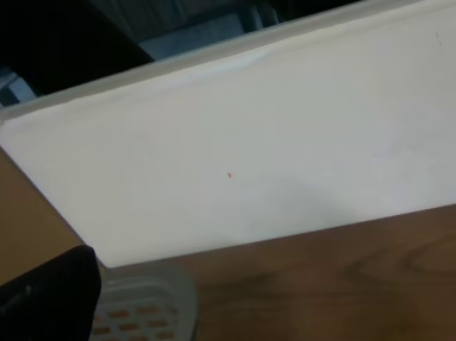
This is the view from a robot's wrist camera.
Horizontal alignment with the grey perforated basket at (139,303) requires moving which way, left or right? left
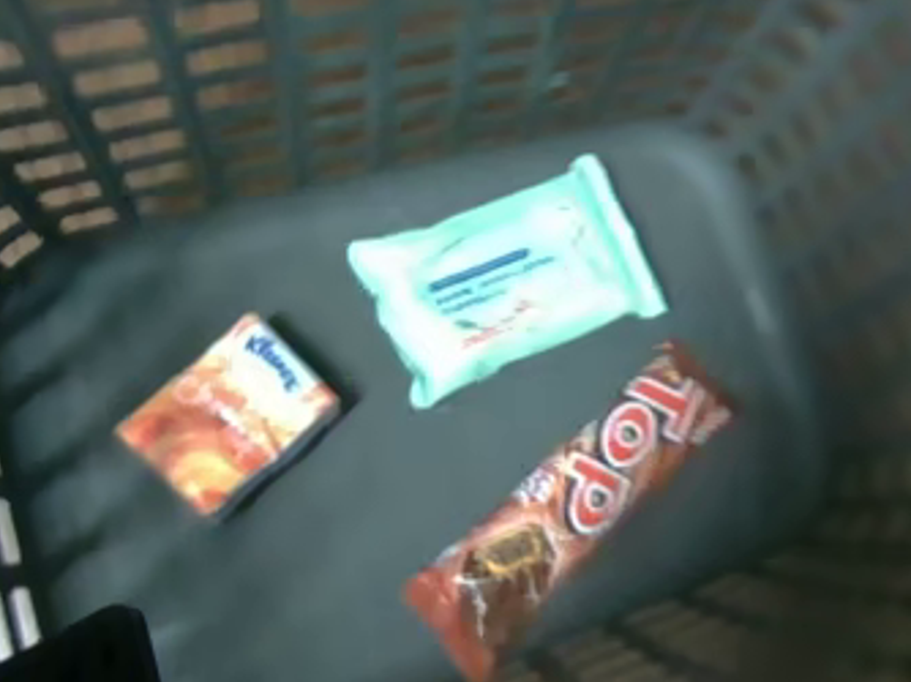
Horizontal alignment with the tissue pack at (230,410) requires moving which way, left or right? left
